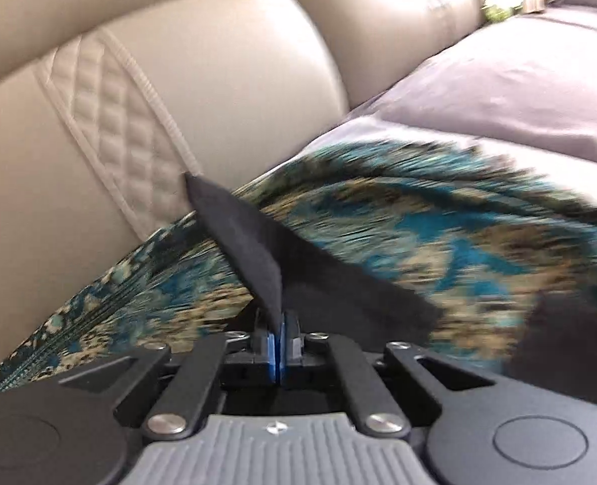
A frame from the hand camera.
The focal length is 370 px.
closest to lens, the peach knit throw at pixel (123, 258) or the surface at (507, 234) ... no peach knit throw in view
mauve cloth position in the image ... (533, 92)
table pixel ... no table in this image
